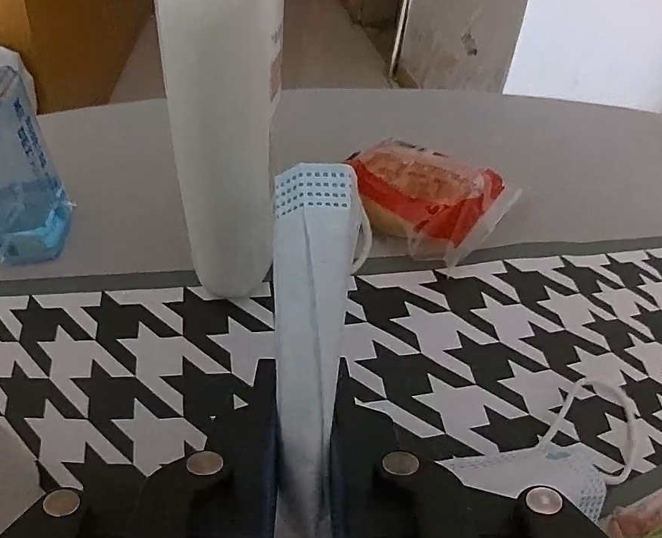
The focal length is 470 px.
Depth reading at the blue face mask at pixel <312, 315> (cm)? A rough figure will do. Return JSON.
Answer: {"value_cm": 10}
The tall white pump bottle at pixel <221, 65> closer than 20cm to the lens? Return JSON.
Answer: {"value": true}
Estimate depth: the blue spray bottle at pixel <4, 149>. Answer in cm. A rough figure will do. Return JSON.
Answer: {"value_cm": 15}
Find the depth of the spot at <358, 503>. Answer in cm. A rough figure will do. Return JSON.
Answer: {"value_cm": 7}
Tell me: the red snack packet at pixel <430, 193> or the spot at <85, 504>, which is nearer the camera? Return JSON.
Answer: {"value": "spot at <85, 504>"}
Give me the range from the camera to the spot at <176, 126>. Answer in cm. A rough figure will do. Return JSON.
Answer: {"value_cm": 13}
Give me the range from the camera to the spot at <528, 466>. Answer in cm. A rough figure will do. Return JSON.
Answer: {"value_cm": 14}
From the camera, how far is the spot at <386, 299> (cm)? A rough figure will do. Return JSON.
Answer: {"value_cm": 19}
